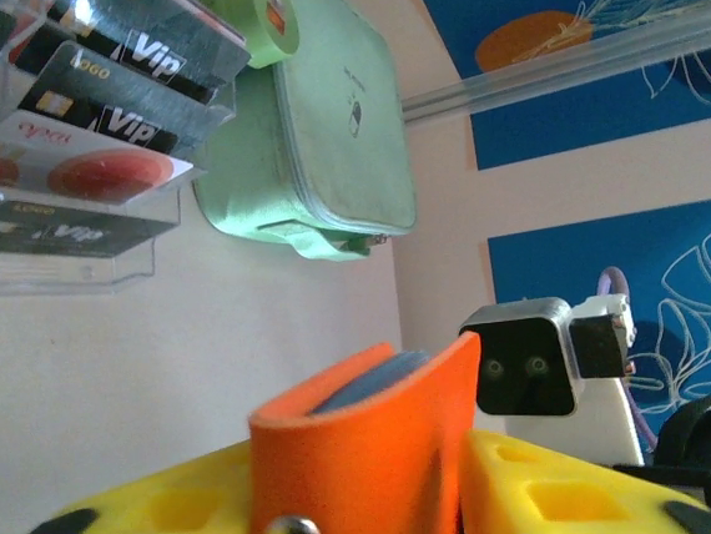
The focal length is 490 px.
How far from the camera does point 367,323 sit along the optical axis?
60.3 centimetres

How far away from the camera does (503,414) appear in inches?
7.78

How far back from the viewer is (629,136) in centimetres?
69.4

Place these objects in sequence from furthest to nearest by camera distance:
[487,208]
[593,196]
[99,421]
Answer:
[487,208]
[593,196]
[99,421]

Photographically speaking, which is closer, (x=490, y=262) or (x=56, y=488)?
(x=56, y=488)

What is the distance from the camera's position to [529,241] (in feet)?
2.400

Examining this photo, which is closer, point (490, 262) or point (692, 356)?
point (692, 356)

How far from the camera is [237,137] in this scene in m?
0.337

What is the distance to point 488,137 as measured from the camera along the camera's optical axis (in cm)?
77.8

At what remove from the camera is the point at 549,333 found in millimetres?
181

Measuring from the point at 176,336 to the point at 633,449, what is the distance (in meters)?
0.263

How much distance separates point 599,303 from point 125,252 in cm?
25.7

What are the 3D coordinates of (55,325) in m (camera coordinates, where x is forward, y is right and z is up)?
(0.249, -0.151, -0.029)

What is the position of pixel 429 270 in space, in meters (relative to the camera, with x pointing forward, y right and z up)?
(0.785, 0.119, -0.005)

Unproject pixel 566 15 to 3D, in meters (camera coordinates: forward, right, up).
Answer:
(0.641, 0.281, 0.334)

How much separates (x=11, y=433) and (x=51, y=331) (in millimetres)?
50

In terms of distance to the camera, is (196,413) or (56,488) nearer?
(56,488)

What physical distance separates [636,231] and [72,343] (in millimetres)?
690

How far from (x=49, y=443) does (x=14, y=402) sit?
27 millimetres

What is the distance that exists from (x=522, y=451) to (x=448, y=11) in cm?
64.4

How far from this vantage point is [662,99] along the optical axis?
682 millimetres

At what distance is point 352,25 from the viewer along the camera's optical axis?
0.451m

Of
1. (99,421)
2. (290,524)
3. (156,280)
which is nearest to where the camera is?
(290,524)
